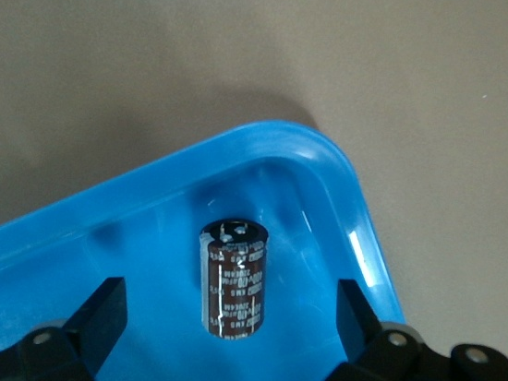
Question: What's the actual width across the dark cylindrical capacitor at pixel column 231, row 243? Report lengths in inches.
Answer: 1.1 in

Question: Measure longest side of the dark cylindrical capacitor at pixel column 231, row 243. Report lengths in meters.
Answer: 0.052 m

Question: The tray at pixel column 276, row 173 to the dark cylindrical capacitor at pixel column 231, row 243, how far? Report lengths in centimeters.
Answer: 3.9 cm

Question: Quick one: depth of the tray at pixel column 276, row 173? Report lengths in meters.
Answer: 0.167 m

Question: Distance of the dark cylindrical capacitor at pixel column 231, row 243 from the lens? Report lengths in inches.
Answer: 5.9 in

